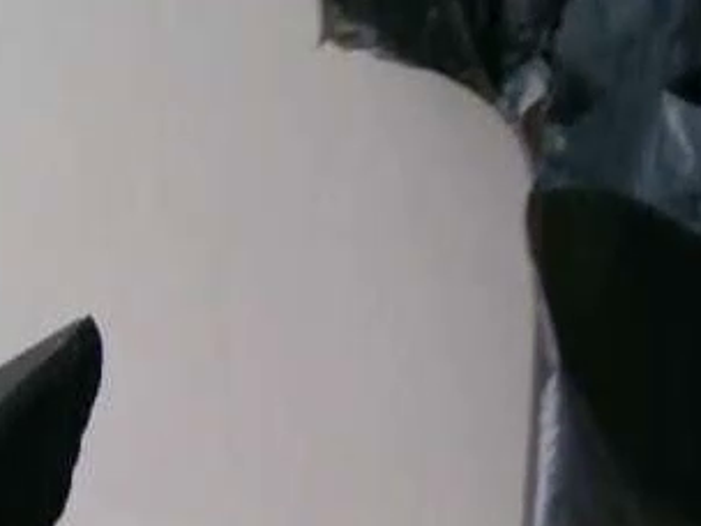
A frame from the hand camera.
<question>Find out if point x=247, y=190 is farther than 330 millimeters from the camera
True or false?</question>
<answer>False.</answer>
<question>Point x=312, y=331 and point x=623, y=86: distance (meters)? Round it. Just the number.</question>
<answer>0.14</answer>
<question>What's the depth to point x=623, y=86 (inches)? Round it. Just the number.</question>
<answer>5</answer>
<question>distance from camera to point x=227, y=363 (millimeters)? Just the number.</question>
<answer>278</answer>
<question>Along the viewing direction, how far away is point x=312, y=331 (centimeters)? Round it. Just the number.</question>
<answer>25</answer>
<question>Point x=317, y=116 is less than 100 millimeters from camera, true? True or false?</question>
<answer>False.</answer>
